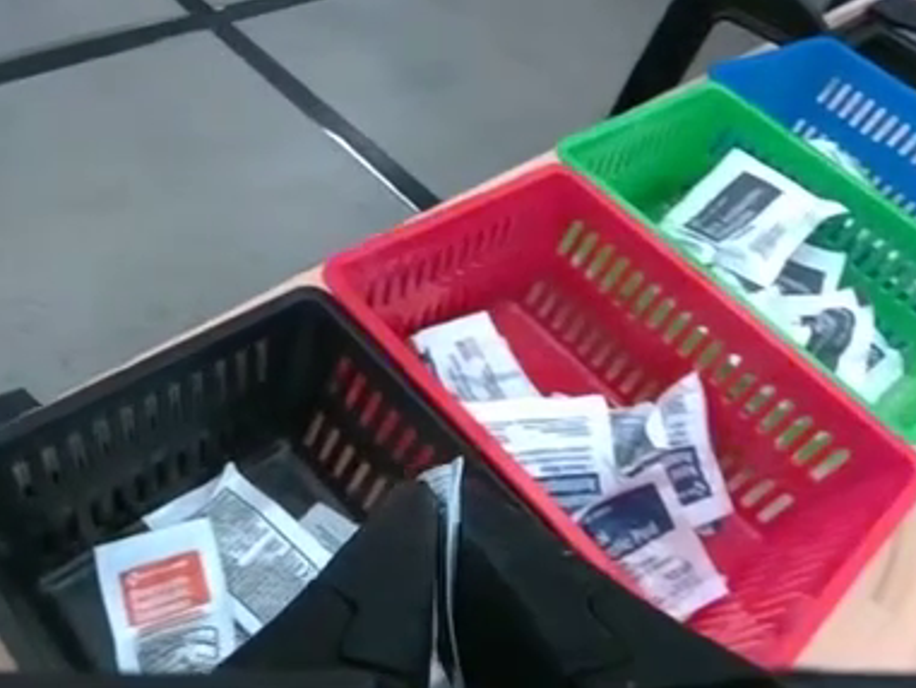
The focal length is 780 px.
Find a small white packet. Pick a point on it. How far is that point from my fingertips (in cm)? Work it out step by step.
Where the fingertips would meet: pixel (442, 521), depth ≈ 11.0 cm
Small white packet: pixel (635, 523), depth ≈ 22.7 cm
Ahead = object depth − fingertip depth = 22.7 − 11.0 = 11.7 cm
Right of the fingertips ≈ 6.7 cm
Down from the fingertips ≈ 2.1 cm
Distance = √(ahead² + right² + down²) = √(11.7² + 6.7² + 2.1²) = 13.6 cm
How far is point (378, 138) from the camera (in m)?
1.843
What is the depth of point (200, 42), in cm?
193.2
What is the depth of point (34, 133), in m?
1.606
